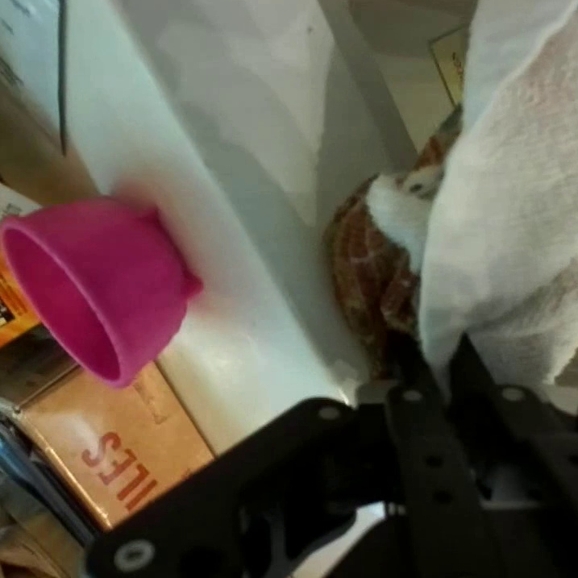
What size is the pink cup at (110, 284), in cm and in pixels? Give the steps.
True size ≈ 5.2 cm
Edge pixels: (62, 204), (155, 358)
Size in the image = sqrt((155 - 62)^2 + (358 - 204)^2) = 180 px
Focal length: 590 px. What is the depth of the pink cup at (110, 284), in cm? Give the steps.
Depth = focal length * true size / size in the image = 590 * 5.2 / 180 = 17.0 cm
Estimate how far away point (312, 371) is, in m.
0.167
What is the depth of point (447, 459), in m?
0.099
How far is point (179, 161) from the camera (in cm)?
15.1
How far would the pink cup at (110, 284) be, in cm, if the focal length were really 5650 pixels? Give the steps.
Depth = focal length * true size / size in the image = 5650 * 5.2 / 180 = 163.2 cm
